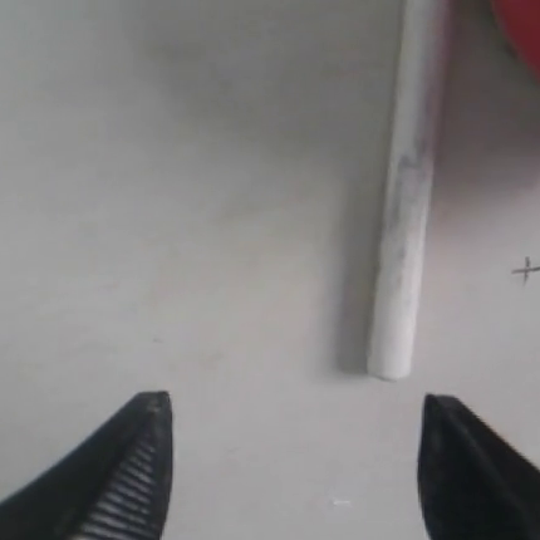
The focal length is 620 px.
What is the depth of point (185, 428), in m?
0.214
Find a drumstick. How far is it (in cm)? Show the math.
Pixel: (426, 24)
Endpoints: (386, 186), (429, 191)
Size in the image = sqrt((429 - 386)^2 + (191 - 186)^2) = 43 px
Actual size ≈ 1.4 cm
Distance = focal length * actual size / size in the image = 620 * 1.4 / 43 = 20.2 cm
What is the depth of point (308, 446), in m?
0.216
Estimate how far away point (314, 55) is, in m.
0.187
